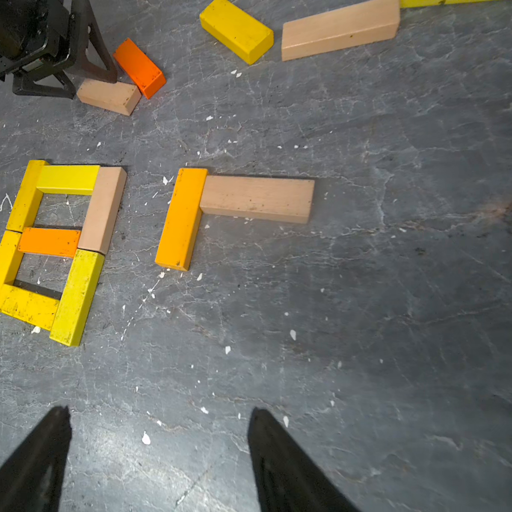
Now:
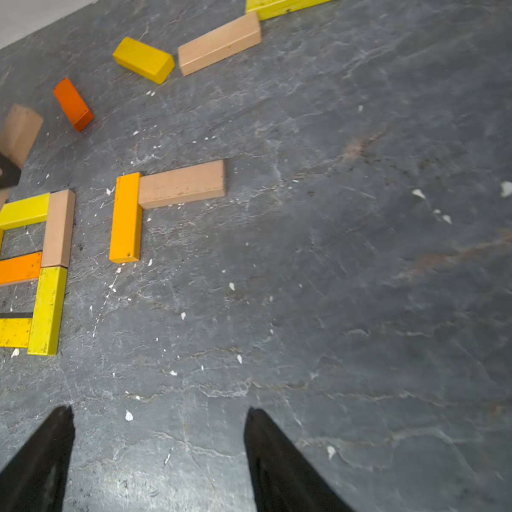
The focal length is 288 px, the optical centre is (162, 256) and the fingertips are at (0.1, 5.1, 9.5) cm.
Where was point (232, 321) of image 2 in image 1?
[286, 375]
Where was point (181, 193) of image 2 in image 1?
[254, 208]
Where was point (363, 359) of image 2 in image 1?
[444, 475]
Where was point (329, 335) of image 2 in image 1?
[405, 432]
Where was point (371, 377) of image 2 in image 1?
[450, 499]
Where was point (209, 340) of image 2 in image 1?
[253, 388]
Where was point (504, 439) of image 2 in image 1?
out of view
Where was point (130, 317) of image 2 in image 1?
[166, 332]
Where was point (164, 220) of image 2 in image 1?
[225, 233]
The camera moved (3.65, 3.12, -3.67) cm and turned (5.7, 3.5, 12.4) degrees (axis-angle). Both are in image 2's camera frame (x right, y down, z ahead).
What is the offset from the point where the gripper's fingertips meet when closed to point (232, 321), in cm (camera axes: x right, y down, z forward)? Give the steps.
Match in image 1: (286, 375)
Lens distortion: small
With the camera's turn undone = (286, 375) rotated by (-5.7, -3.5, -12.4) degrees = (296, 377)
Disparity in x = 296 - 232 = 64 px
Pixels from centre = 296 - 162 = 134 px
Depth = (focal length × move right - pixels from centre × move ahead) / disparity = (288 × 3.65 - 134 × (-3.67)) / 64 = (1051.2 - (-491.78)) / 64 = 1542.98 / 64 = 24.1 cm
Right of the camera ≈ 5.9 cm
Down from the camera ≈ 5.0 cm
Offset = (right, down, depth) - fingertips = (5.9, 5.0, 24.1) - (0.1, 5.1, 9.5) = (5.8, -0.1, 14.6) cm
Is that point where the fingertips would close? no
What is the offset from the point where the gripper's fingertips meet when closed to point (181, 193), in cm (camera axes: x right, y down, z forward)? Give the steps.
Match in image 1: (254, 208)
Lens distortion: small
With the camera's turn undone = (254, 208) rotated by (-5.7, -3.5, -12.4) degrees = (225, 221)
Disparity in x = 225 - 181 = 44 px
Pixels from centre = 225 - 162 = 63 px
Depth = (focal length × move right - pixels from centre × move ahead) / disparity = (288 × 3.65 - 63 × (-3.67)) / 44 = (1051.2 - (-231.21)) / 44 = 1282.41 / 44 = 29.1 cm
Right of the camera ≈ 1.9 cm
Down from the camera ≈ -6.0 cm
Offset = (right, down, depth) - fingertips = (1.9, -6.0, 29.1) - (0.1, 5.1, 9.5) = (1.8, -11.1, 19.6) cm
Is that point where the fingertips would close? no
